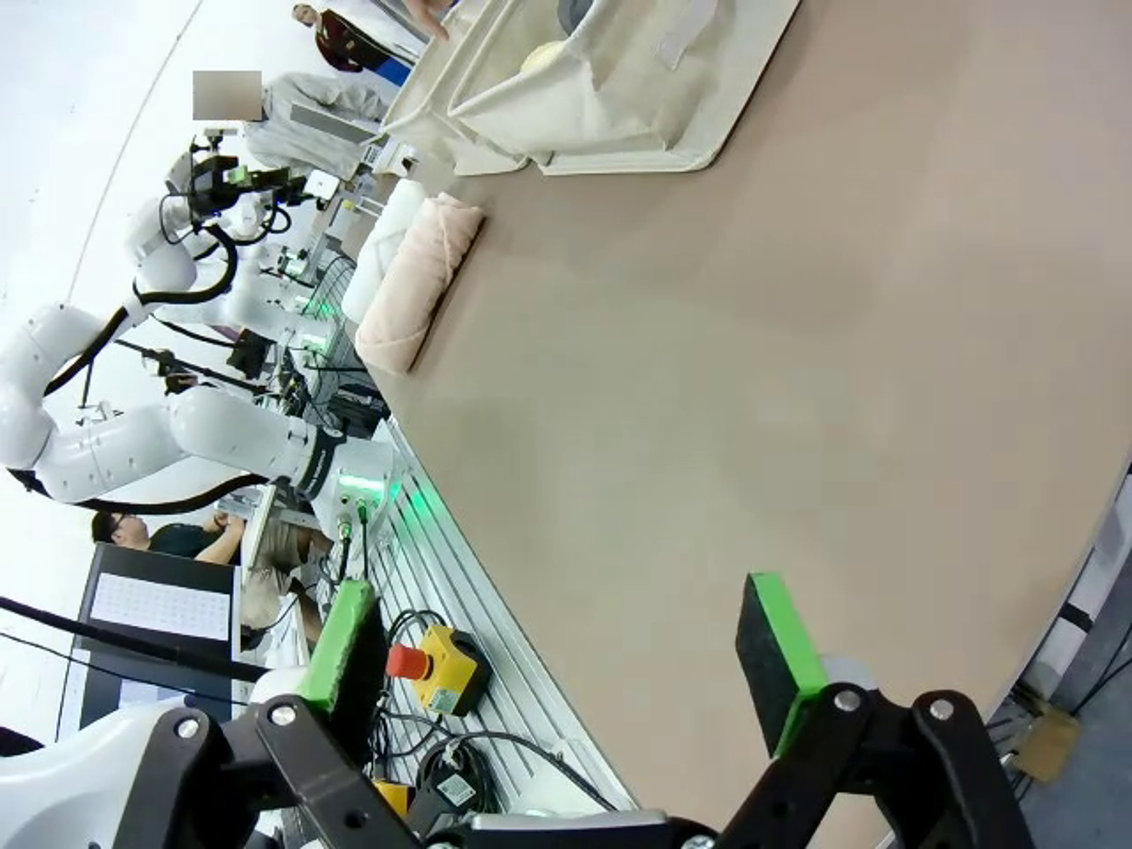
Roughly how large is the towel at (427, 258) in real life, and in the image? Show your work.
Physical size ≈ 21.6 cm
Edges: (375, 367), (456, 200)
Size in pixels = √((456 − 375)² + (367 − 200)²) = 186 px
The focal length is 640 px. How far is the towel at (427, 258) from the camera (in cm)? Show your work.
Distance from the camera = focal length × physical size / size in pixels = 640 × 21.6 / 186 = 74.3 cm
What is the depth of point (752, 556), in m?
0.281
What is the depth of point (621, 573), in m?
0.348
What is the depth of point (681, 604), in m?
0.305
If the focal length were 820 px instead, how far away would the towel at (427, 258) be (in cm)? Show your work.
Distance from the camera = focal length × physical size / size in pixels = 820 × 21.6 / 186 = 95.2 cm
